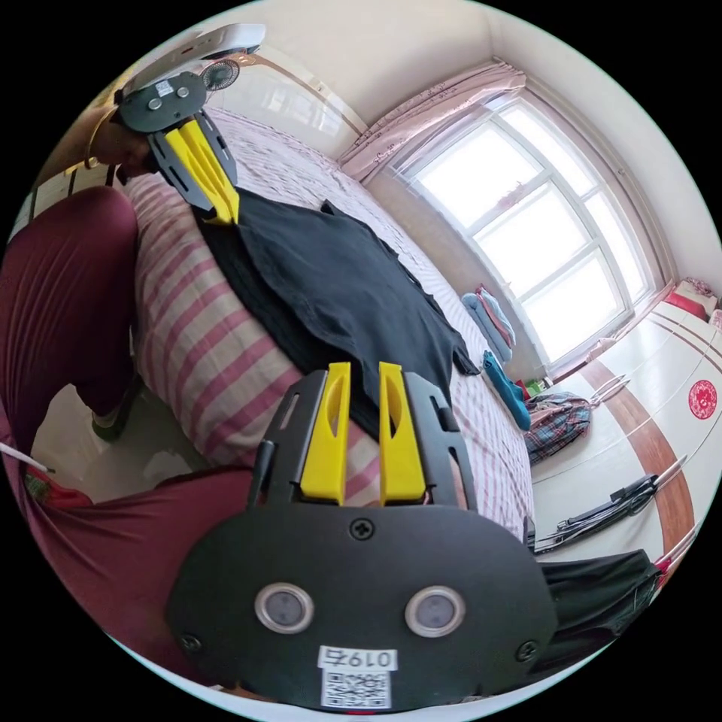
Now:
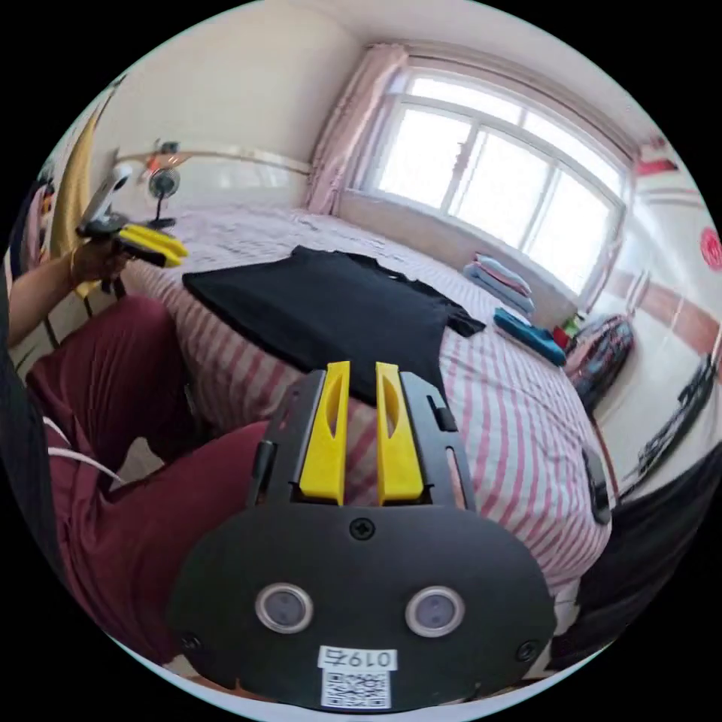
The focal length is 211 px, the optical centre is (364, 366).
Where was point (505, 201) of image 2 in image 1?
[529, 253]
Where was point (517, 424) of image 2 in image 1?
[491, 495]
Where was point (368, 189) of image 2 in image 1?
[410, 178]
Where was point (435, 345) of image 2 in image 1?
[445, 389]
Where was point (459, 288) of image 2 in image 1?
[458, 314]
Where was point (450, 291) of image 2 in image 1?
[451, 314]
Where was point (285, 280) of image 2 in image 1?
[306, 237]
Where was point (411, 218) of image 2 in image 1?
[436, 224]
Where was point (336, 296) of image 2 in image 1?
[360, 286]
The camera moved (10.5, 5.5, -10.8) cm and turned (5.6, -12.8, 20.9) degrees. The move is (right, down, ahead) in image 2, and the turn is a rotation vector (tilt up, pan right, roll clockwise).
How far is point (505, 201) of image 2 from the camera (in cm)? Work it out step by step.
Same point in image 1: (529, 253)
Lens distortion: too large to triangulate
Estimated depth: about 163.8 cm
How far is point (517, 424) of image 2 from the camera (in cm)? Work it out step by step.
Same point in image 1: (491, 495)
Lens distortion: too large to triangulate
Estimated depth: about 35.5 cm
